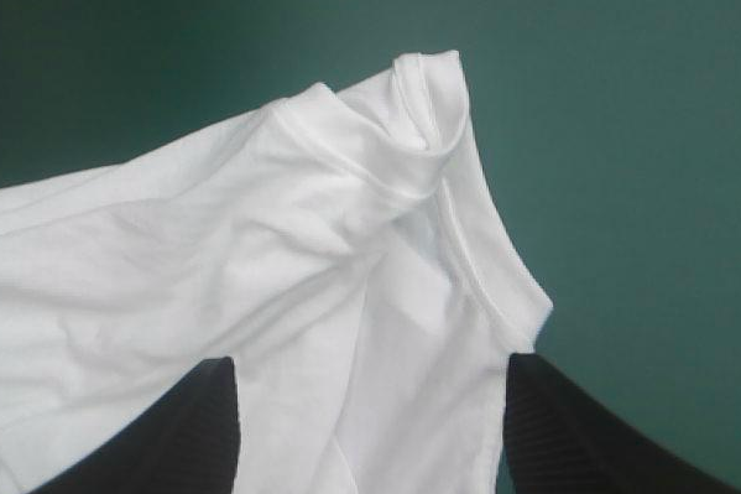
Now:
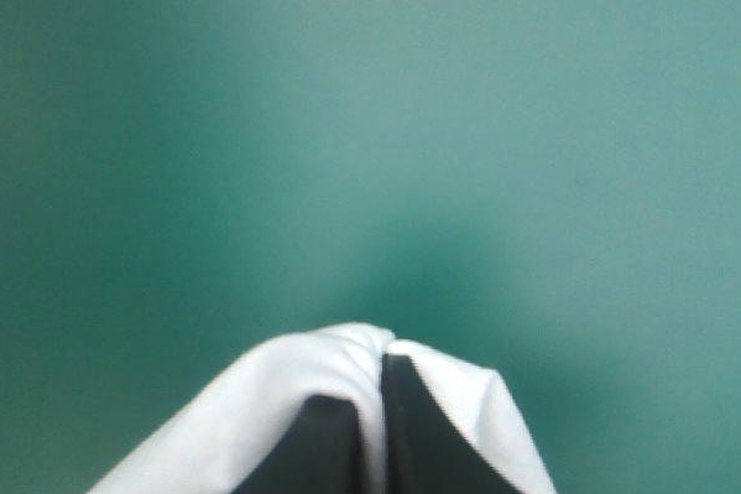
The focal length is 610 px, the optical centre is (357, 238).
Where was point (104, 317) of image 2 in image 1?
[275, 52]
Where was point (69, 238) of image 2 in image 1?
[259, 6]
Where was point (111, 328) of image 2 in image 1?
[278, 58]
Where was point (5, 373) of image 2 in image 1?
[212, 79]
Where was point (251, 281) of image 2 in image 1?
[363, 38]
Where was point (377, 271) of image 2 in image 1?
[437, 37]
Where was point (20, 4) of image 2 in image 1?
out of view
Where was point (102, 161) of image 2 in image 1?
out of view
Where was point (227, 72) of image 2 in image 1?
out of view
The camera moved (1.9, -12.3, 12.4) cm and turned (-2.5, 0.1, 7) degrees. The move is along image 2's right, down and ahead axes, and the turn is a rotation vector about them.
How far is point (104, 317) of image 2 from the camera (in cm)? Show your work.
Same point in image 1: (275, 52)
Lens distortion: small
With the camera's turn undone = (275, 52) rotated by (2.5, -0.1, -7) degrees = (249, 34)
Shift in y = 34 − 317 = -283 px
Pixels from centre = 34 − 238 = -204 px
Depth = (focal length × move down − pixels from centre × move ahead) ÷ shift = (610 × (-12.3) − (-204) × 12.4) ÷ (-283) = (-7503 − (-2529.6)) ÷ (-283) = -4973.4 ÷ (-283) = 17.6 cm
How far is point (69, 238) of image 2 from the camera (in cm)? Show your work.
Same point in image 1: (259, 6)
Lens distortion: small
With the camera's turn undone = (259, 6) rotated by (2.5, -0.1, -7) degrees = (227, -11)
Shift in y = -11 − 238 = -249 px
Pixels from centre = -11 − 238 = -249 px
Depth = (focal length × move down − pixels from centre × move ahead) ÷ shift = (610 × (-12.3) − (-249) × 12.4) ÷ (-249) = (-7503 − (-3087.6)) ÷ (-249) = -4415.4 ÷ (-249) = 17.7 cm
